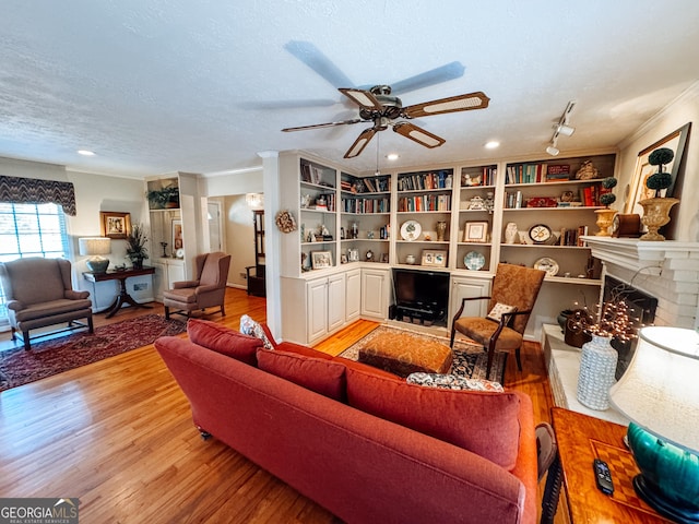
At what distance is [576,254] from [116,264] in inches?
278

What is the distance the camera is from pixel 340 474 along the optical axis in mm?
1126

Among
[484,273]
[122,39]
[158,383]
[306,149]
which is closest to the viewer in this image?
[122,39]

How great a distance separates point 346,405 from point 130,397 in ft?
7.51

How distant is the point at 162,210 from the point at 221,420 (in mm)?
4610

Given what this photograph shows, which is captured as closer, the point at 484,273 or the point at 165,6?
the point at 165,6

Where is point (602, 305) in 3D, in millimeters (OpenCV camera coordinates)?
(2365, 404, 2576)

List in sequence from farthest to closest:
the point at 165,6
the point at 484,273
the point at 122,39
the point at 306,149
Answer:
1. the point at 484,273
2. the point at 306,149
3. the point at 122,39
4. the point at 165,6

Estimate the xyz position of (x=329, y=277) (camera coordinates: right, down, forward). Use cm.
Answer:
(-27, 21, 365)

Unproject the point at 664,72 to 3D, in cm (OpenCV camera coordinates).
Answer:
(174, -105, 152)

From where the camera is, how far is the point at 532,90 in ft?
5.62

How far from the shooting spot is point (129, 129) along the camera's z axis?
248 centimetres

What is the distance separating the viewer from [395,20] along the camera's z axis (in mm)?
1136

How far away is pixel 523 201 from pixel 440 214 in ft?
3.41

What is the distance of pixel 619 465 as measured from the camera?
40.3 inches

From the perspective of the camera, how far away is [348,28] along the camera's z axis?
1.18 metres

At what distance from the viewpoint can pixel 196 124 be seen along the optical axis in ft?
7.71

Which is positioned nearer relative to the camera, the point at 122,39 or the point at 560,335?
the point at 122,39

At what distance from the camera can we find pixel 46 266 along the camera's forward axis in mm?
3662

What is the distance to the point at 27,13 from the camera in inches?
43.7

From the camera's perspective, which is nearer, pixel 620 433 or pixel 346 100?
pixel 620 433

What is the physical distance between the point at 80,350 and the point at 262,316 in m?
2.18

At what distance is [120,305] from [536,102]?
239 inches
